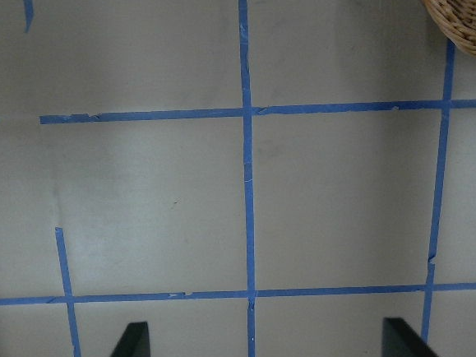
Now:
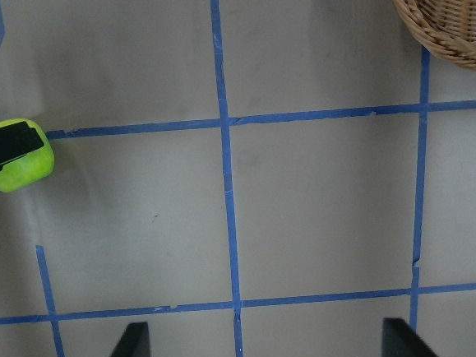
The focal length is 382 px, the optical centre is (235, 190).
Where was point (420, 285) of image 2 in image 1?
[435, 282]
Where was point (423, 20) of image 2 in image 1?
[452, 15]
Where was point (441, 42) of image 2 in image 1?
[469, 37]
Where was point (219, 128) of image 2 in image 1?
[241, 118]
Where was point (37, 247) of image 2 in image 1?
[56, 228]
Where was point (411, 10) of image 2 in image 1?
[441, 4]
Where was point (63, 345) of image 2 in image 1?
[78, 327]
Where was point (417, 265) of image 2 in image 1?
[432, 261]
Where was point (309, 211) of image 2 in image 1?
[327, 204]
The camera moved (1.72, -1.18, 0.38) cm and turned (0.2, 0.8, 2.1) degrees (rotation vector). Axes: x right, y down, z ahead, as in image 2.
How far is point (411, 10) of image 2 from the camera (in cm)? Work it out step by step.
Match in image 1: (441, 4)
Lens distortion: small
Without the rotation = (441, 4) rotated by (-0.2, -0.8, -2.1) degrees = (427, 0)
Parallax in x = 427 − 411 = 16 px
Pixels from centre = 427 − 235 = 192 px
Depth = (focal length × move right − pixels from centre × move ahead) ÷ parallax = (382 × 1.72 − 192 × 0.38) ÷ 16 = (657.04 − 72.96) ÷ 16 = 584.08 ÷ 16 = 36.5 cm
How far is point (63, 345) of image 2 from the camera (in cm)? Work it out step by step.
Match in image 1: (78, 327)
Lens distortion: small
Without the rotation = (78, 327) rotated by (-0.2, -0.8, -2.1) degrees = (77, 335)
Parallax in x = 77 − 63 = 14 px
Pixels from centre = 77 − 235 = -158 px
Depth = (focal length × move right − pixels from centre × move ahead) ÷ parallax = (382 × 1.72 − (-158) × 0.38) ÷ 14 = (657.04 − (-60.04)) ÷ 14 = 717.08 ÷ 14 = 51.2 cm
